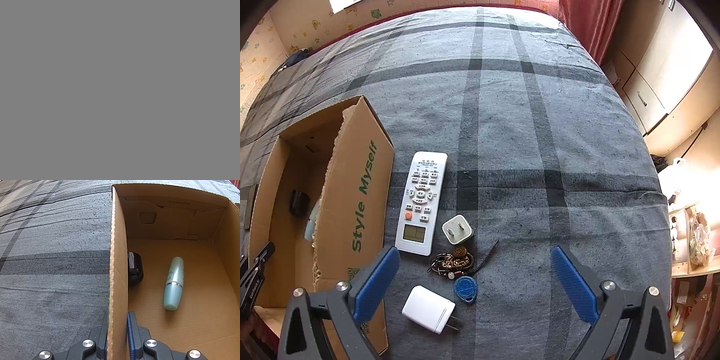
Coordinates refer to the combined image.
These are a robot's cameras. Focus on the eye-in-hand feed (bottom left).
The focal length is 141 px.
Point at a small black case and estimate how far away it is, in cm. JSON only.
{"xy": [135, 268], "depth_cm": 19.3}
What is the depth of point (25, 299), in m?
0.21
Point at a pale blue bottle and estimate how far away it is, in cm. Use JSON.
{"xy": [174, 283], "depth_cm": 18.4}
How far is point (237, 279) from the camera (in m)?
0.18
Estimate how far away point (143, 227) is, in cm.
24.3
